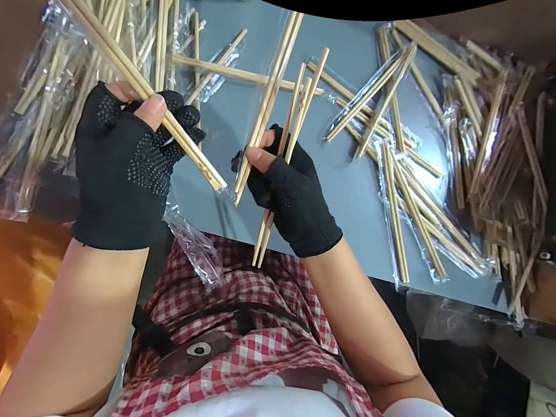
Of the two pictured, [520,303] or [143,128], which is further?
[520,303]

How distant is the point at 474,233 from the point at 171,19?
0.618 metres

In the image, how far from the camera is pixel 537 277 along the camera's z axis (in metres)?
0.451

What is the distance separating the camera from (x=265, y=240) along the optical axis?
0.311m

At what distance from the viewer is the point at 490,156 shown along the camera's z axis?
1.397 feet

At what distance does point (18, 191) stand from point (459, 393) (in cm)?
143.3

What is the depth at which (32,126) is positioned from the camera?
0.307m

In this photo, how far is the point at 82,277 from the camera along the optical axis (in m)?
0.196

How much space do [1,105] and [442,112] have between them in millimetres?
675

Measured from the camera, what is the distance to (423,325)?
831 millimetres

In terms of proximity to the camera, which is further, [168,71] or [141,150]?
[168,71]

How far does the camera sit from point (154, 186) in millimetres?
222

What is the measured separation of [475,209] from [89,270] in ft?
1.843

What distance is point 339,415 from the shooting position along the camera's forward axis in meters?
0.218

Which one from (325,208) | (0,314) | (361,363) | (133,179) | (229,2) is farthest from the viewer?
(229,2)

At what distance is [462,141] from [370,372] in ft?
1.396

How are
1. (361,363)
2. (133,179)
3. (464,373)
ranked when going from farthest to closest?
(464,373), (361,363), (133,179)

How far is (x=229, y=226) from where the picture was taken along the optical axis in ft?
1.207

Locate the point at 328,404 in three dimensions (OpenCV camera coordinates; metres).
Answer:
(0.049, 0.188, 0.228)

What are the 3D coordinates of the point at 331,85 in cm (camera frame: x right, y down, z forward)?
(9.7, -22.1, 42.4)

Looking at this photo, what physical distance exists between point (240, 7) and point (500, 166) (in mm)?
541

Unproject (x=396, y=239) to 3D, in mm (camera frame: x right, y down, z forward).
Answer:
(204, 53, 409)

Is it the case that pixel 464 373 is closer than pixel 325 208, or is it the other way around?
pixel 325 208
